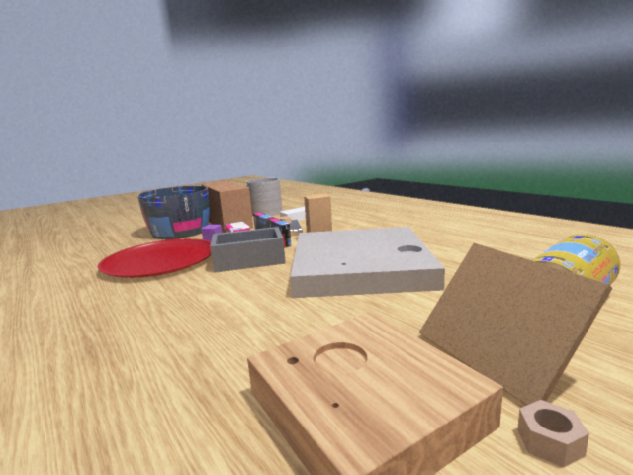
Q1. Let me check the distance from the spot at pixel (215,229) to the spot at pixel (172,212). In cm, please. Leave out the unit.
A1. 9.1

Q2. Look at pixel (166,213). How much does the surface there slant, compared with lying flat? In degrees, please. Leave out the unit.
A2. 85

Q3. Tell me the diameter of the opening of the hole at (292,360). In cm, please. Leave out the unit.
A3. 0.9

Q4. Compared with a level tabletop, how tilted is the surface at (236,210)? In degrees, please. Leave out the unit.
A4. 90

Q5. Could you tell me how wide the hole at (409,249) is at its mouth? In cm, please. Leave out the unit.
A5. 3.4

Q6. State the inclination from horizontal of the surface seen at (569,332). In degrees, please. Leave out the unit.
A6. 50

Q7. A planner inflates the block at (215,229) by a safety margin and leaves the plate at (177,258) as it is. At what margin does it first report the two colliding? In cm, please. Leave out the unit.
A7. 2.2

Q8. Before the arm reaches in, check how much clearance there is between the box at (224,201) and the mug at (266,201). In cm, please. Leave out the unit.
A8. 3.9

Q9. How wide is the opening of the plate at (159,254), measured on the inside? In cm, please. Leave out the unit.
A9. 17.0

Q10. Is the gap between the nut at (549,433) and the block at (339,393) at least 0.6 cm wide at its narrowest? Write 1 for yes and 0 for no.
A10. 1

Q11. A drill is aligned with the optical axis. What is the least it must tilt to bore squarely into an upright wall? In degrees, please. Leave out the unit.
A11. 16

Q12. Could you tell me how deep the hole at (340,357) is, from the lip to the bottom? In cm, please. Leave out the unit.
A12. 0.6

